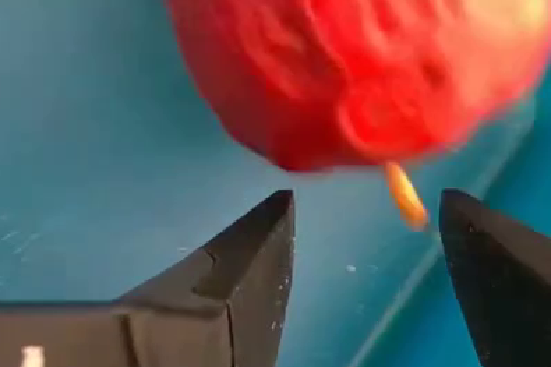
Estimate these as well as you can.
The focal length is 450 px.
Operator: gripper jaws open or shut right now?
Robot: open, with a gap between them
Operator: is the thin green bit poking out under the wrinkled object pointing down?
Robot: it points down, but it's orange, not green
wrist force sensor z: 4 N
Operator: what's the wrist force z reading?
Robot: 4 N
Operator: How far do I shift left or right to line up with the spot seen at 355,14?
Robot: left: 0.3 in
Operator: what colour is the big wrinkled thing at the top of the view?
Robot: It's mostly bright red.
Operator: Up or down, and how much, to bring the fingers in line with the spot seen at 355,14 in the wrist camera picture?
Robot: up: 1.9 in
